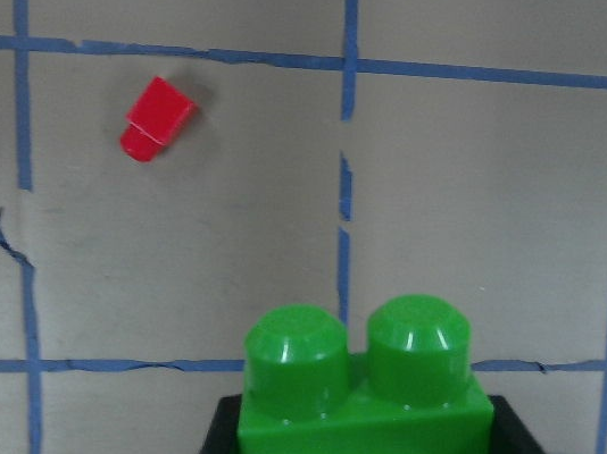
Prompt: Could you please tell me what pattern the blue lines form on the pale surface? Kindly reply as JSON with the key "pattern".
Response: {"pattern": "grid"}

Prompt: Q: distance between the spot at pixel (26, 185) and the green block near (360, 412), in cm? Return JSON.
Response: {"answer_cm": 35}

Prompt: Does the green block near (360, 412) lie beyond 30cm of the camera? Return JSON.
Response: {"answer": false}

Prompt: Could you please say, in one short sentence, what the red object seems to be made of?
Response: It seems to be made of plastic.

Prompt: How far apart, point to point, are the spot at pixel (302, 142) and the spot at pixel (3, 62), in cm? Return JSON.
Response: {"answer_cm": 22}

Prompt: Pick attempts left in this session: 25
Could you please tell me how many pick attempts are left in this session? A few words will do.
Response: 25 pick attempts

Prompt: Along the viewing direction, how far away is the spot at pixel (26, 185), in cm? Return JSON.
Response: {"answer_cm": 40}

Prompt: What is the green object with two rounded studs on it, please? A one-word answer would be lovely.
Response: Block

